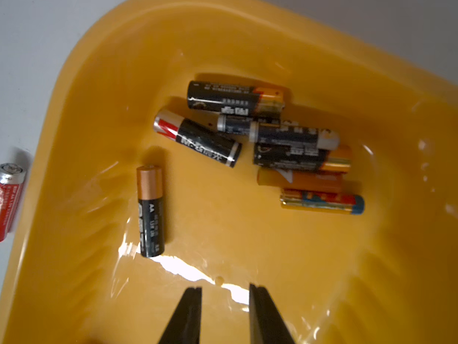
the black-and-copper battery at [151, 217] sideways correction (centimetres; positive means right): -4.0
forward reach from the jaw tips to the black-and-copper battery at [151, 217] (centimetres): 4.8
